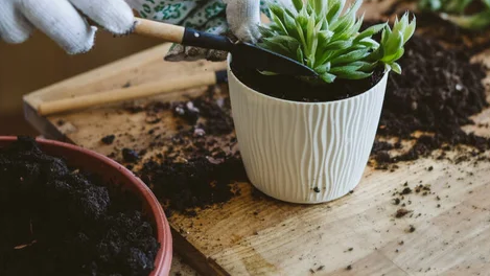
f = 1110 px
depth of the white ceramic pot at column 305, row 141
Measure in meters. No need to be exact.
0.90 m.
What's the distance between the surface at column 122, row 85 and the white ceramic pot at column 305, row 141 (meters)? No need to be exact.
0.25 m.
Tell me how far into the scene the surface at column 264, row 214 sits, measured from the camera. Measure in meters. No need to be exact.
0.93 m.
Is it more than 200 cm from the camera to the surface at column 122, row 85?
Nope.
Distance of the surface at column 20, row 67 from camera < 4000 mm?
Yep.
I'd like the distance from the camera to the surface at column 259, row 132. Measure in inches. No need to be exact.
36 in.
